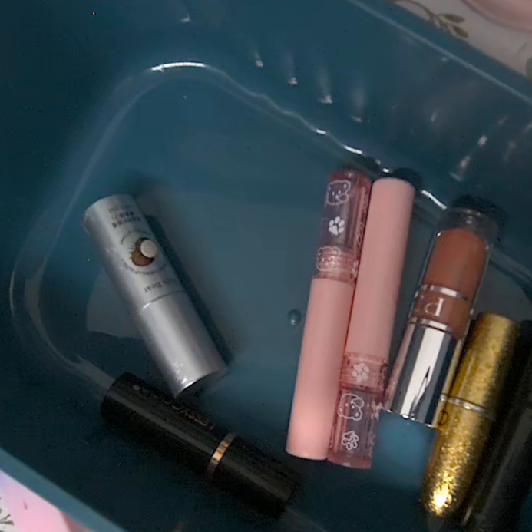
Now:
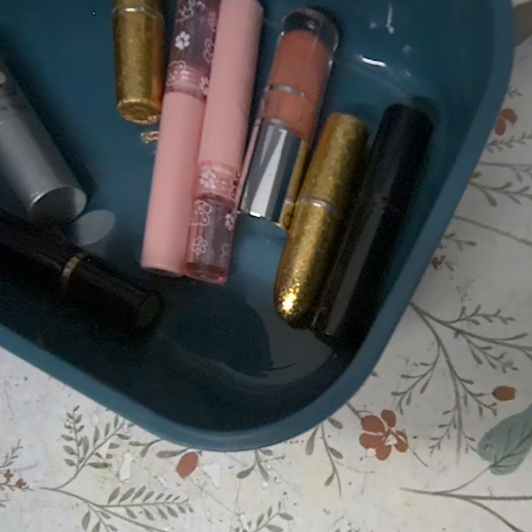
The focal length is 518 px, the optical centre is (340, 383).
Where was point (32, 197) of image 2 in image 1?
[182, 379]
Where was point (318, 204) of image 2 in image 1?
[472, 407]
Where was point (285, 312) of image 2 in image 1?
[436, 511]
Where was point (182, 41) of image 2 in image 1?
[336, 226]
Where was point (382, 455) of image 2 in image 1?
out of view
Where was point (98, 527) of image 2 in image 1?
out of view
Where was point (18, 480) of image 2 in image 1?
out of view
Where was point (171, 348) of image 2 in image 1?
[308, 528]
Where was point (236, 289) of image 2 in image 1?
[375, 469]
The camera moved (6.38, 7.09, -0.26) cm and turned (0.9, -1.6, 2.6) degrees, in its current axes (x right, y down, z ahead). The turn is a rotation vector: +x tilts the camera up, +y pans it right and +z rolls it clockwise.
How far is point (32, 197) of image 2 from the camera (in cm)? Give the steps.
Match in image 1: (182, 379)
Lens distortion: small, but non-square pixels can throw off triangulation
Estimated depth ≈ 19.7 cm
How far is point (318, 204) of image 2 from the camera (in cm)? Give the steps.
Match in image 1: (472, 407)
Lens distortion: small, but non-square pixels can throw off triangulation
Estimated depth ≈ 19.3 cm
